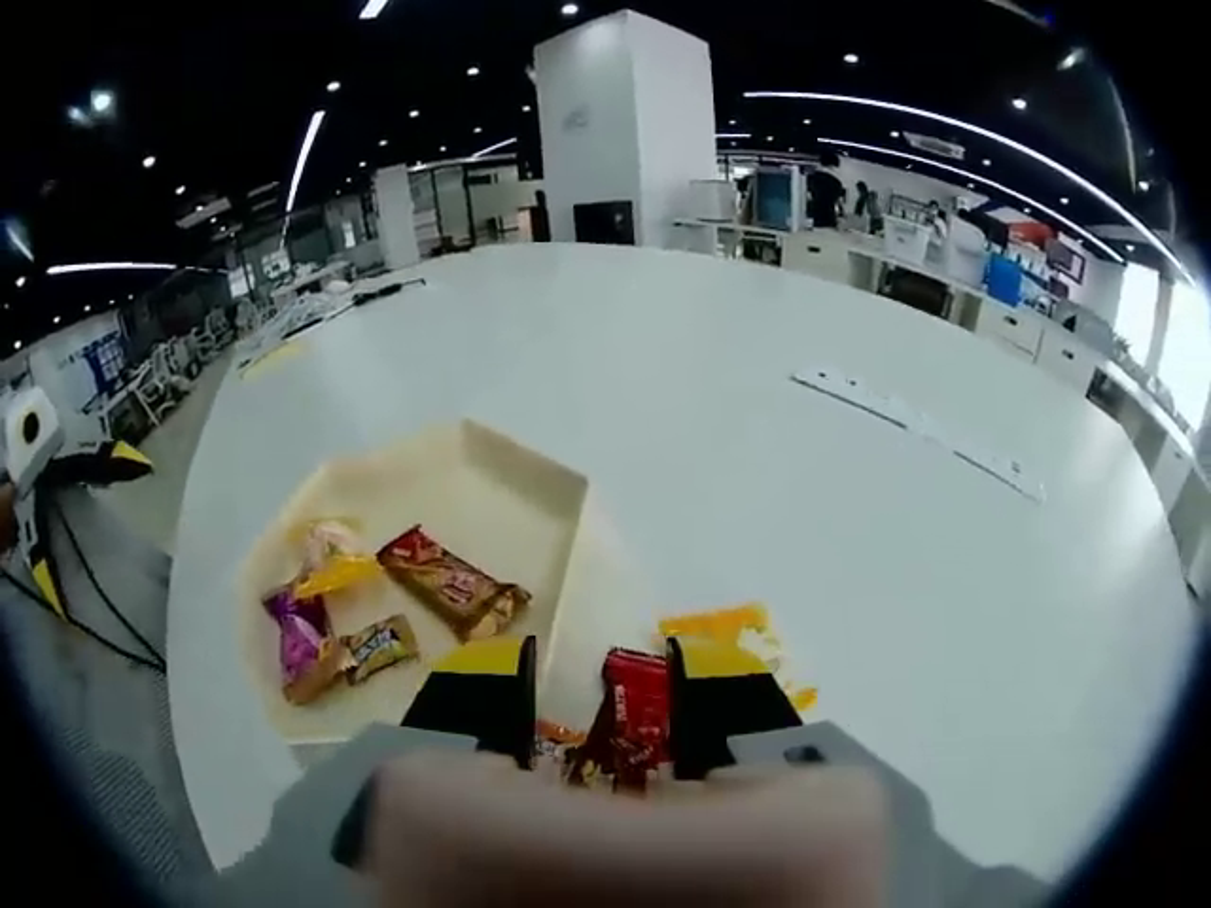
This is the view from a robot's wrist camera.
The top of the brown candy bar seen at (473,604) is 0.8 inches above the tabletop.
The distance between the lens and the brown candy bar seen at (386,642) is 5.9 inches.
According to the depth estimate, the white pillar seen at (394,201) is 185.1 inches from the camera.
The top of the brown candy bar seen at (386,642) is 0.6 inches above the tabletop.
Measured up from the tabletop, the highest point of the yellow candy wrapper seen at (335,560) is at 1.1 inches.
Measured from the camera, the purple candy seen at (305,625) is 5.5 inches away.
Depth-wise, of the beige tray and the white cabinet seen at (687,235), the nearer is the beige tray.
